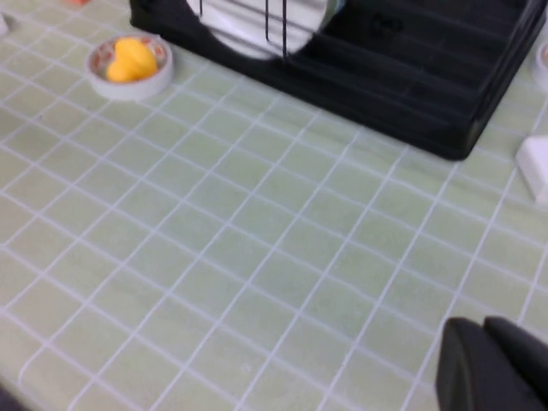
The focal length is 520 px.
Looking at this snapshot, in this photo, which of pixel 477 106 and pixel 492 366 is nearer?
pixel 492 366

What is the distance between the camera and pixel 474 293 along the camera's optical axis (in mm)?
413

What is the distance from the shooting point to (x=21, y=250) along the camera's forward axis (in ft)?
1.414

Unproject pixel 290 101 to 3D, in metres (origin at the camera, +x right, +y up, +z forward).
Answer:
(0.019, 0.120, 0.541)

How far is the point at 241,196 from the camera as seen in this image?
467 millimetres

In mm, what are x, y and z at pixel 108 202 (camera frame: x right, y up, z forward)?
(-145, 12, 461)

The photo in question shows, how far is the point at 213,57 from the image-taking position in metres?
0.576

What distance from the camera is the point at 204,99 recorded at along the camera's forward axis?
541mm

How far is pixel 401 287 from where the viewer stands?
0.415m

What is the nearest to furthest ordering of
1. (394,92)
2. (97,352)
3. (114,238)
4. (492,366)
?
(492,366) < (97,352) < (114,238) < (394,92)

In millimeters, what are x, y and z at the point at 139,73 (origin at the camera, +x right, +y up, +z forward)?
(-137, 148, 538)

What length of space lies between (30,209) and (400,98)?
1.153 ft

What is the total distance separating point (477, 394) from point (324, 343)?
1.005ft

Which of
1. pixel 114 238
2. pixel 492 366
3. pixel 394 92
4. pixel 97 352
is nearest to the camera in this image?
pixel 492 366

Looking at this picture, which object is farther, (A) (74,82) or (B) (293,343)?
(A) (74,82)

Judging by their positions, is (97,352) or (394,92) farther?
(394,92)

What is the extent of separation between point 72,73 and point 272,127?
23.0cm

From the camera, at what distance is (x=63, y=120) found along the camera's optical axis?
522 mm

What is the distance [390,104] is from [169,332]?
29.1cm

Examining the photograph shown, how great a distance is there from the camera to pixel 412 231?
447mm

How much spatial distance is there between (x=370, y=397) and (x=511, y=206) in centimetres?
22.1

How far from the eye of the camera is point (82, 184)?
473 mm

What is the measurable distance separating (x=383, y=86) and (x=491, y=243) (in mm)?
179
